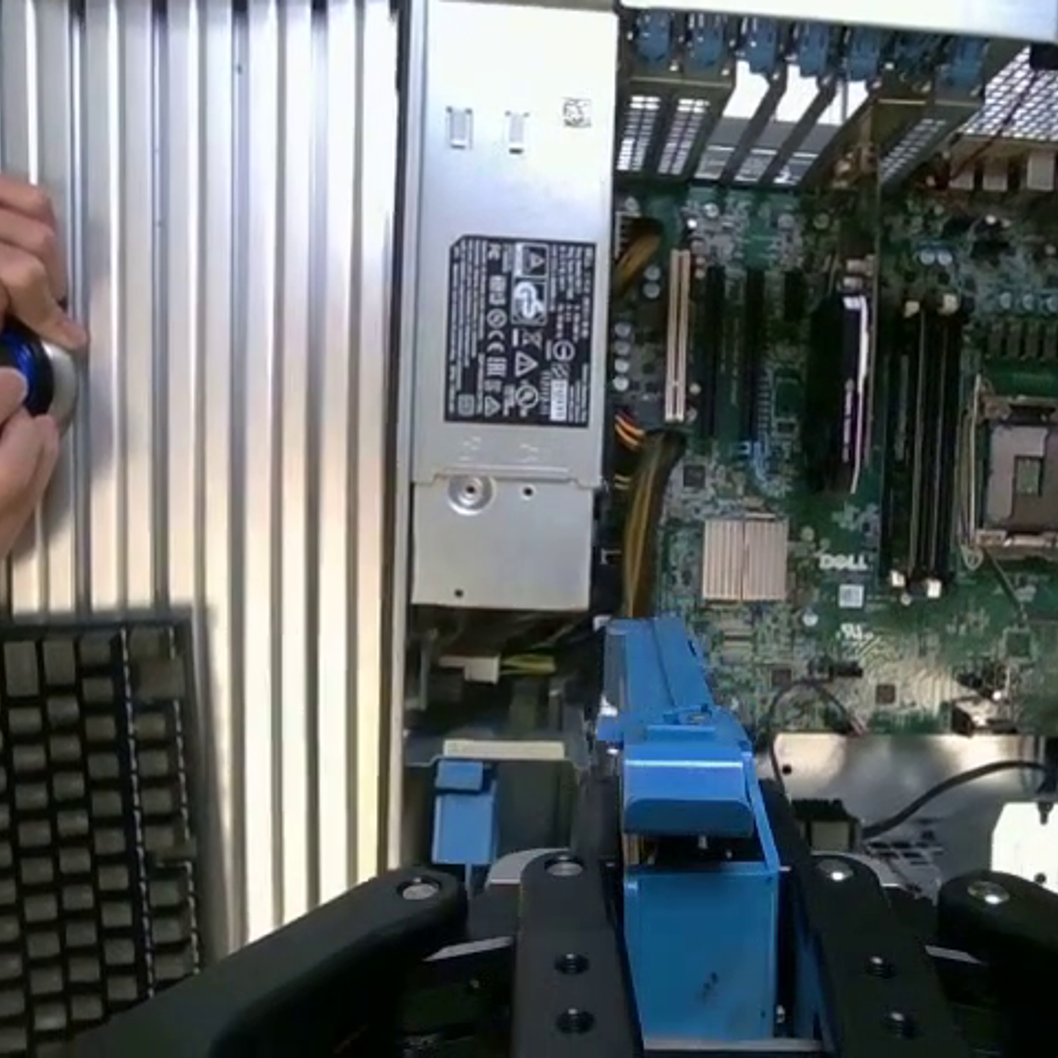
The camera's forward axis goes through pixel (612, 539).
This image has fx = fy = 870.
If the camera's axes are x forward, y left, z up, what are the coordinates of the black label relative to the camera, in centimetres?

30.2, 3.3, 8.6

